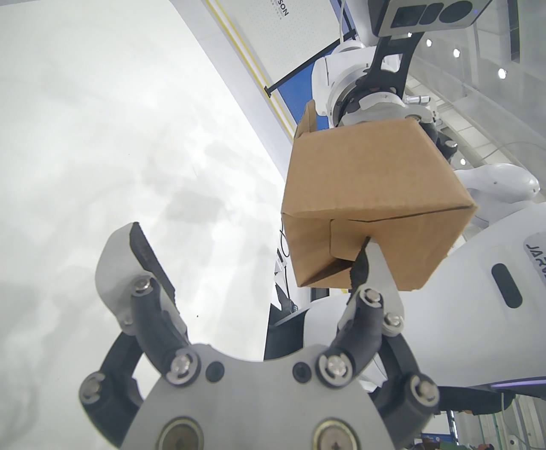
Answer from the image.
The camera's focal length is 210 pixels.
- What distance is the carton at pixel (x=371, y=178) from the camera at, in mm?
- 99 millimetres
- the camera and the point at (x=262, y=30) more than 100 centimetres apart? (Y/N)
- Y
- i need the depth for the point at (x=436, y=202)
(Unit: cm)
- 8.4 centimetres
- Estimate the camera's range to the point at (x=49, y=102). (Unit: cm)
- 20.0 centimetres
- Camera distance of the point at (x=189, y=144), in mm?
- 375 millimetres
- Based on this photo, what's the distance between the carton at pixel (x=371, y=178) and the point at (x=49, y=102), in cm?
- 32.4 centimetres
